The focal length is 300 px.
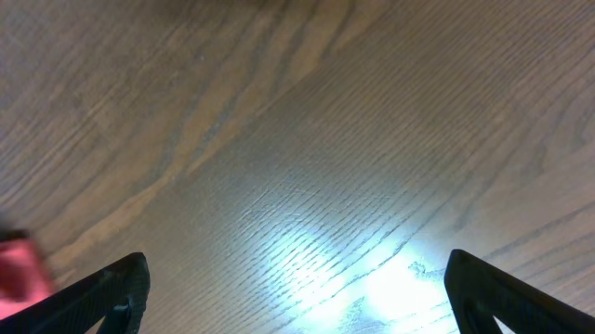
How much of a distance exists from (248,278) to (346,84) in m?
0.187

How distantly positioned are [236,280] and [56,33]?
249 millimetres

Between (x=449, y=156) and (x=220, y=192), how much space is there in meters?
0.190

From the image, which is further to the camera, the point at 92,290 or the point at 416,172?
the point at 416,172

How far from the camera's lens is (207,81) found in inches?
9.28

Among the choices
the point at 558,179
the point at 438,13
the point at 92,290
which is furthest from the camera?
the point at 558,179

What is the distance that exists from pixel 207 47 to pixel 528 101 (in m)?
0.251

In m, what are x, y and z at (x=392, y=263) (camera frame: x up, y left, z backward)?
(-0.085, -0.086, -0.263)

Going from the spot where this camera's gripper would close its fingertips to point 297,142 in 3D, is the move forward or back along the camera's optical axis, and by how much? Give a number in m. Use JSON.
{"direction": "forward", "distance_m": 0.149}

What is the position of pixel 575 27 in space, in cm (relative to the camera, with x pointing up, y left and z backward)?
(10.2, -20.6, -22.0)

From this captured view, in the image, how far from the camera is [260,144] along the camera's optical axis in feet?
0.803

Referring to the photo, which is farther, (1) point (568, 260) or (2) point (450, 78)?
(1) point (568, 260)

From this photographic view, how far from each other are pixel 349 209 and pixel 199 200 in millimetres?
127

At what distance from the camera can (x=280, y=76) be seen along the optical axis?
23.3cm

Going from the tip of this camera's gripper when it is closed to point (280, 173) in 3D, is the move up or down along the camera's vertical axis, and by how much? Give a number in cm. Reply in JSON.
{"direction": "up", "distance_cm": 2.8}

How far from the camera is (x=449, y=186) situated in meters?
0.247

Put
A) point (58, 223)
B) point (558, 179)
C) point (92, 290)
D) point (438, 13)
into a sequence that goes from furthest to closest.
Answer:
point (58, 223) → point (558, 179) → point (438, 13) → point (92, 290)

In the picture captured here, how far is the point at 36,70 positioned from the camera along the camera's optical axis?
0.238m

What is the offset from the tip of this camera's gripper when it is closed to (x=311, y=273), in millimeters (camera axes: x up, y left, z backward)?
(-61, -15, -172)

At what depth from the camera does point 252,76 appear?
0.768 feet

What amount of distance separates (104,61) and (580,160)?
387 mm

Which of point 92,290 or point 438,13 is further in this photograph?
point 438,13

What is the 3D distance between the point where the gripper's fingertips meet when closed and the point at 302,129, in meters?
0.160

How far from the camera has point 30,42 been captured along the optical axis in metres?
0.234

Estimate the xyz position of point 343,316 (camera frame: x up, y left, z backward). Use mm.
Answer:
(-139, -45, -276)

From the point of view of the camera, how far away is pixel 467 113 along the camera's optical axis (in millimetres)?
235

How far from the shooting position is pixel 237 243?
0.865ft
